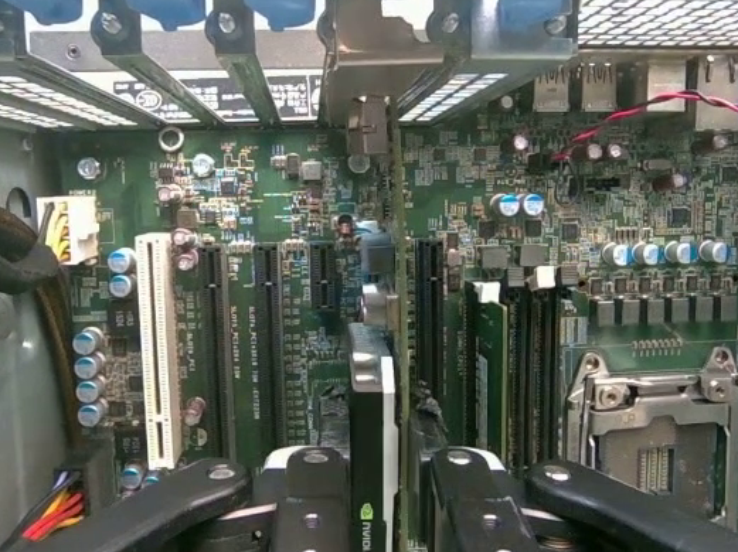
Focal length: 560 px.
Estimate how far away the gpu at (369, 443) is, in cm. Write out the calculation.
Actual span ≈ 1.1 cm
Opposite edges: (350, 444), (395, 443)
Span in the image = sqrt((395 - 350)^2 + (444 - 443)^2) = 45 px
Depth = focal length * actual span / span in the image = 560 * 1.1 / 45 = 13.7 cm
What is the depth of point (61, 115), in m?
0.165
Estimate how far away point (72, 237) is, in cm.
18.7
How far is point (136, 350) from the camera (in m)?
0.211
